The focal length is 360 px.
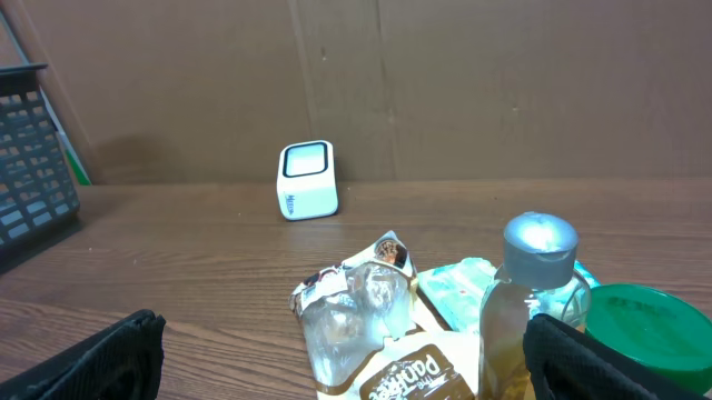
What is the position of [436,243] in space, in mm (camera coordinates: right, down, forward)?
(103, 56, 444)

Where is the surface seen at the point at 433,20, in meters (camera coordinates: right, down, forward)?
(0.115, -0.254, 0.514)

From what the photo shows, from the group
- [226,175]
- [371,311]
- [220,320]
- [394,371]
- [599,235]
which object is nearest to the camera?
[394,371]

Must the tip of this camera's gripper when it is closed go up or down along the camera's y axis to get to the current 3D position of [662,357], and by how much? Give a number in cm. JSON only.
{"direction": "down", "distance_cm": 4.9}

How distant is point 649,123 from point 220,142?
0.72 meters

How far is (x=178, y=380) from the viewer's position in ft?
1.03

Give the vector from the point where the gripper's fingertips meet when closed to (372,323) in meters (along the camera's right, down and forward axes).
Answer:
(0.017, 0.073, 0.215)

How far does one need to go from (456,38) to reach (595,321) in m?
0.43

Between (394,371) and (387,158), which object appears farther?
(387,158)

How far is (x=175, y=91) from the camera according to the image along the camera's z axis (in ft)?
2.36

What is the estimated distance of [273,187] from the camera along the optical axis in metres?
0.70

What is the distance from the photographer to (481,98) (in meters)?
0.54

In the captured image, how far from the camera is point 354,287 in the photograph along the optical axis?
339mm

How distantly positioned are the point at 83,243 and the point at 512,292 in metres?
0.68

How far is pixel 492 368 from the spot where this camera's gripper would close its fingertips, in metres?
0.14

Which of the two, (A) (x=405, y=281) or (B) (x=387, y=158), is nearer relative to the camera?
(A) (x=405, y=281)

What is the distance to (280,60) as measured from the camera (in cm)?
61.6

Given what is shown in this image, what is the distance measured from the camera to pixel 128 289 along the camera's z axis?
1.494 ft

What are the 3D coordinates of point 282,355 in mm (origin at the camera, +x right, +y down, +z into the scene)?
(-64, 142, 325)

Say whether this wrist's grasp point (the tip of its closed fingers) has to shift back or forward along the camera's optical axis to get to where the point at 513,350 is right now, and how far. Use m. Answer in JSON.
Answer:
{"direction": "forward", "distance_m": 0.088}

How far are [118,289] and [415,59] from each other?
0.52 m

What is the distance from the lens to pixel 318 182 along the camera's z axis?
53.5 centimetres

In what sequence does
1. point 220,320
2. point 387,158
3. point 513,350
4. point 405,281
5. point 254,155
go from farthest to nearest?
point 254,155, point 387,158, point 220,320, point 405,281, point 513,350

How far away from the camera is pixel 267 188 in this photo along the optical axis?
69.9 centimetres

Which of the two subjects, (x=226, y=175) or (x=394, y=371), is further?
(x=226, y=175)

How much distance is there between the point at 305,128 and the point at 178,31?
0.954 feet

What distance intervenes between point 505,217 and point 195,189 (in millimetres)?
603
